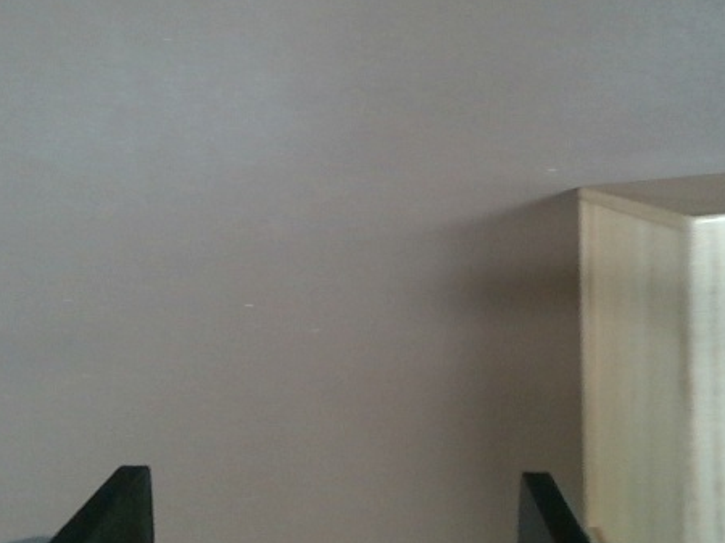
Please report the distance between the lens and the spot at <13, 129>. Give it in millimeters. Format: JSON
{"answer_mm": 557}
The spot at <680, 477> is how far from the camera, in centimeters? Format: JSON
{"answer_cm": 39.2}
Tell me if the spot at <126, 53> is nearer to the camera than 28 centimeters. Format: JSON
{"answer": false}
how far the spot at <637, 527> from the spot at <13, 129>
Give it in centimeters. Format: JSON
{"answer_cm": 62.2}
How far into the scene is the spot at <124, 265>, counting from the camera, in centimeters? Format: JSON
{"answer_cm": 58.0}
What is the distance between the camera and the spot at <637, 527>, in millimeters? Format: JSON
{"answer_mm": 480}
